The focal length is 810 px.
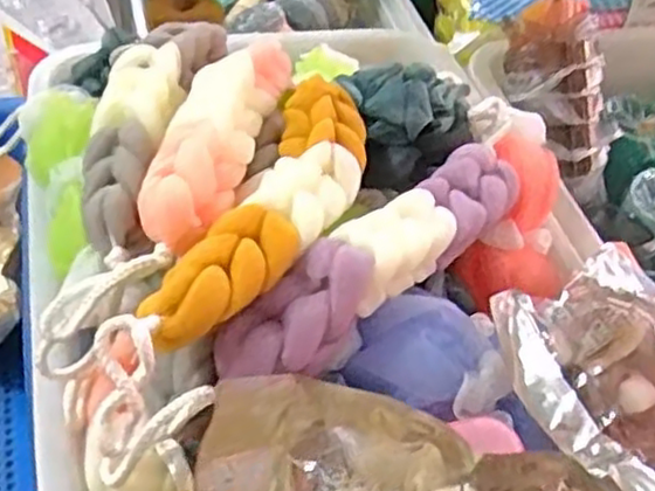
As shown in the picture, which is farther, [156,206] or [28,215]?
[28,215]

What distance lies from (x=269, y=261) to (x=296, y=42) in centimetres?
40.7

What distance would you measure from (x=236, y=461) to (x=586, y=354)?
285 millimetres

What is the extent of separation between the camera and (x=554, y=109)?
797 millimetres

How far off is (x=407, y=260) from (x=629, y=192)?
1.330ft

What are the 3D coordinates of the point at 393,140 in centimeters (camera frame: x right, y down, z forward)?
(4.9, -7.8, 60.8)

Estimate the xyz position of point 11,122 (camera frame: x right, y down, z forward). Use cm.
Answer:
(-26.3, -10.2, 67.7)

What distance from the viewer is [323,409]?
288mm

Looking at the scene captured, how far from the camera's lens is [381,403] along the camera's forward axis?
0.291 meters

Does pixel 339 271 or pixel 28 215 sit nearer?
pixel 339 271

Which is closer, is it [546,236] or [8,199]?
[546,236]

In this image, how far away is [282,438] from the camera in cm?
28.7

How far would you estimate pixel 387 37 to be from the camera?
0.867 m

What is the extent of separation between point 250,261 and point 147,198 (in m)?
0.083

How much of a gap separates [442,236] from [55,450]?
272mm

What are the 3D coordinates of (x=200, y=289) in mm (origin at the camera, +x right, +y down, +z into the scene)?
(-68, 24, 439)

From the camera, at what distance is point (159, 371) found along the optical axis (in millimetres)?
481

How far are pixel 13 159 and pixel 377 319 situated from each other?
1.342 feet

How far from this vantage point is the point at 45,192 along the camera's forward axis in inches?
23.09

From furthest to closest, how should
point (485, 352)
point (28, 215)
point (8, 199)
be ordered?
point (8, 199), point (28, 215), point (485, 352)

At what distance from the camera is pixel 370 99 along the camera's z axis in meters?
0.623

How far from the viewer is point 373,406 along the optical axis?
29.1 cm

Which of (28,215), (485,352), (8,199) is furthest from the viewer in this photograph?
(8,199)
